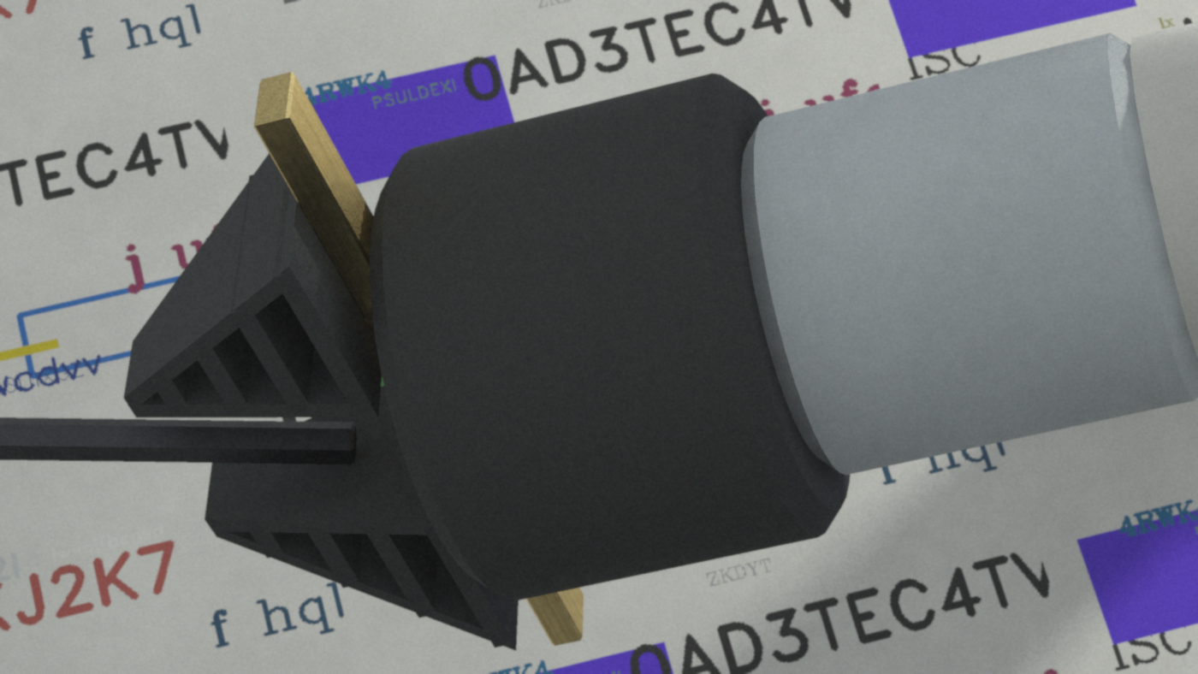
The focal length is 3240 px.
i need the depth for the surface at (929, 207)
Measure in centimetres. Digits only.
49.1

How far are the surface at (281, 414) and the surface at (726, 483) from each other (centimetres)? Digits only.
7.7

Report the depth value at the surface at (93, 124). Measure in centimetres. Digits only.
101.0

